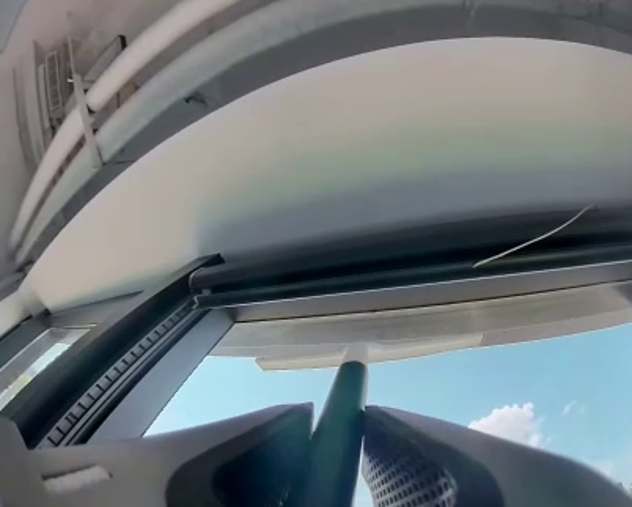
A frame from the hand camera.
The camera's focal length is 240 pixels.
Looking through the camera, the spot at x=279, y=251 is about 427 mm away.
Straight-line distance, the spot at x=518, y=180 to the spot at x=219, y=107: 474 mm.
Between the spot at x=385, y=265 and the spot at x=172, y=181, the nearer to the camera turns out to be the spot at x=385, y=265.
